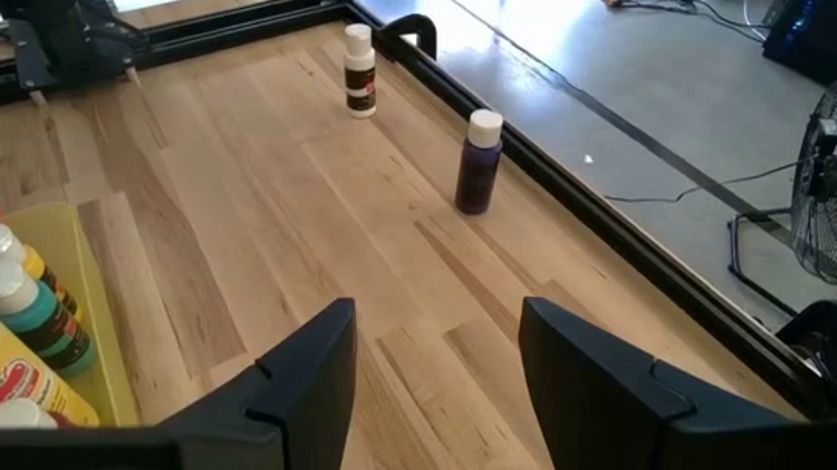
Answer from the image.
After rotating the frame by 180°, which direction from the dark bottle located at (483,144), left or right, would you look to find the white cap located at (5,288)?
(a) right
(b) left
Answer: (a)
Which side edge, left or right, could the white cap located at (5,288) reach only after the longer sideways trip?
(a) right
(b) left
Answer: (a)
